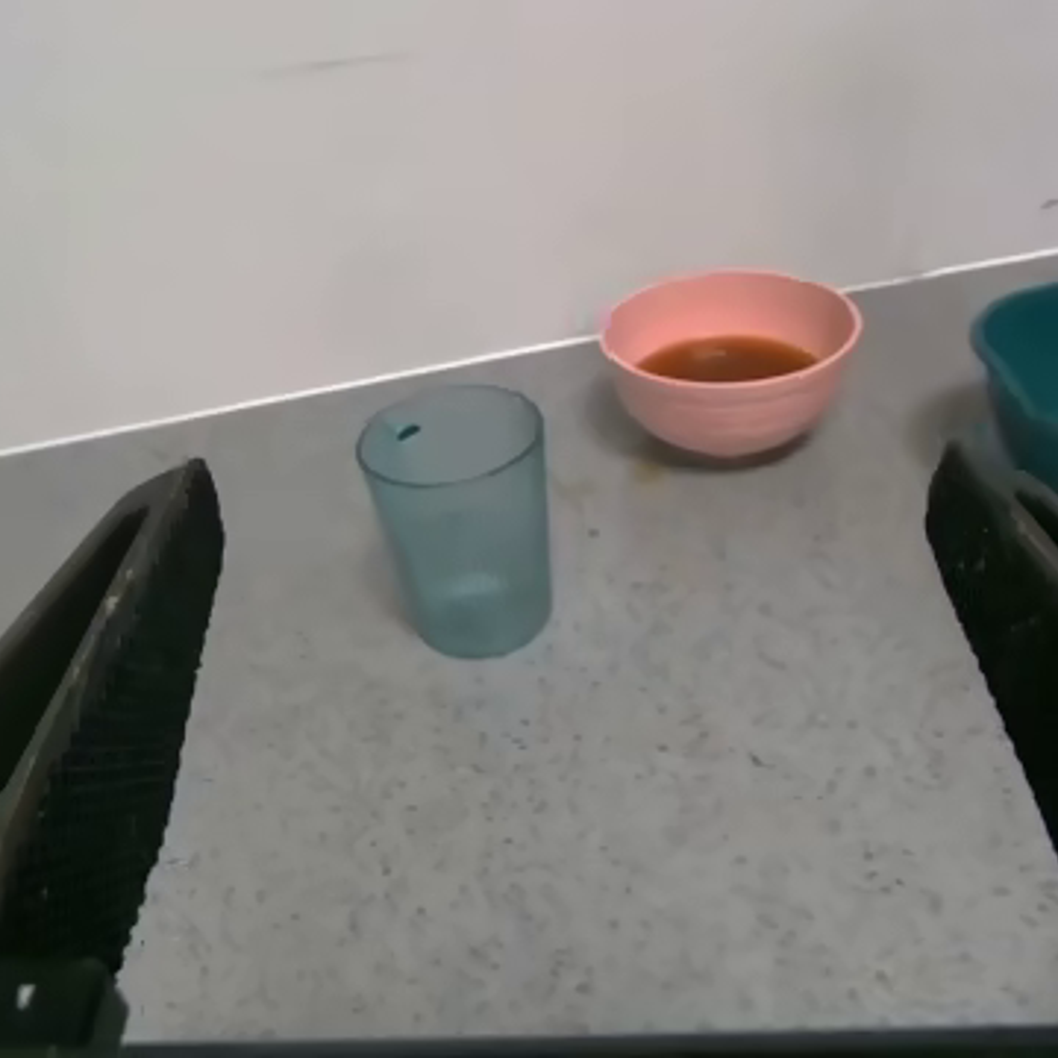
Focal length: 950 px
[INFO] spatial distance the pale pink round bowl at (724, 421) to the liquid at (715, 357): 11.5 cm
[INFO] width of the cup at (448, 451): 7.1 cm
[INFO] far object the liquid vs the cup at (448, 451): The liquid
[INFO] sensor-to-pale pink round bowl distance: 50.7 cm
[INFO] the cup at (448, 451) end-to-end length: 12.9 cm
